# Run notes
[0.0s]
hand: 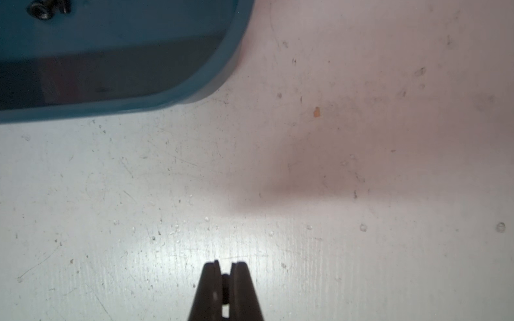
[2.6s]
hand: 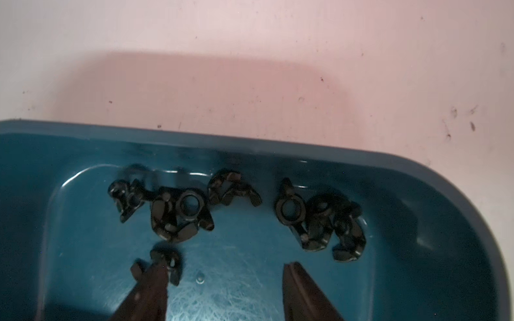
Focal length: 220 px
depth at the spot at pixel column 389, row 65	165 mm.
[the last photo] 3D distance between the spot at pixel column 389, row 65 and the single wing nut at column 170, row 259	199 mm.
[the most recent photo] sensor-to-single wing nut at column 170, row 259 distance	146 mm.
